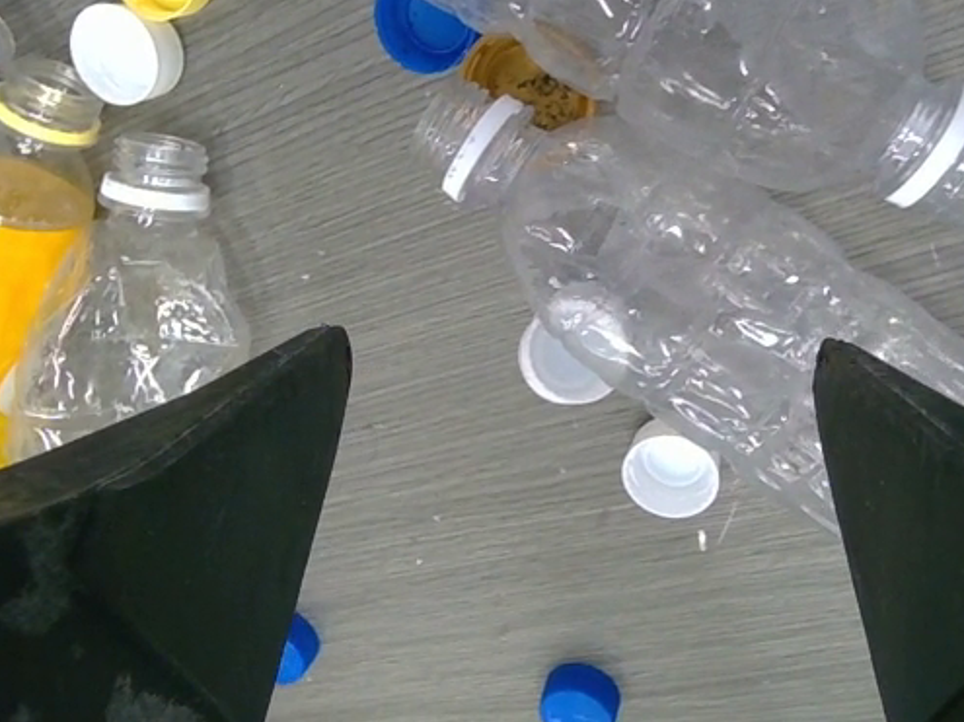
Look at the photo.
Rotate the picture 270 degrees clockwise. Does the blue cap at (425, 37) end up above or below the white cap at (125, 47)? above
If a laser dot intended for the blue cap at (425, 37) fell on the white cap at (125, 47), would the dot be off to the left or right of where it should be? left
